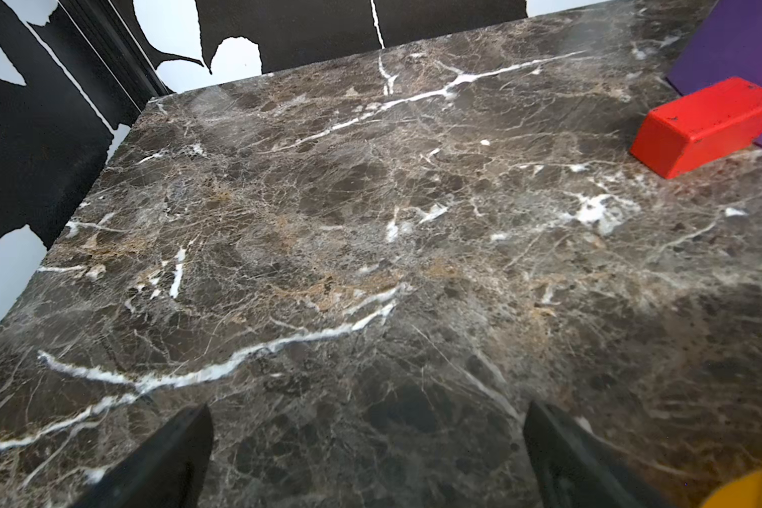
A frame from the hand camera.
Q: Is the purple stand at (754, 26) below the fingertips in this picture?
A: No.
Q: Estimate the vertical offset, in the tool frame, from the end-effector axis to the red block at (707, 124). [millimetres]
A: Move 53 mm up.
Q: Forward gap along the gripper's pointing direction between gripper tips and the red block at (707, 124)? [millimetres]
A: About 119 mm, forward only.
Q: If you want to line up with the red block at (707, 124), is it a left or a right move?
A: From what I can see, right.
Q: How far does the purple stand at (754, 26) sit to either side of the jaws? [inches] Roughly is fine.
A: Just about 9 in right.
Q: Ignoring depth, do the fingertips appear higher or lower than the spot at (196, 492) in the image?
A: In the image, the fingertips appear higher than the spot at (196, 492).
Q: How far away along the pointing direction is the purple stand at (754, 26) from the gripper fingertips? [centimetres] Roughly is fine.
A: About 15 cm along the axis.
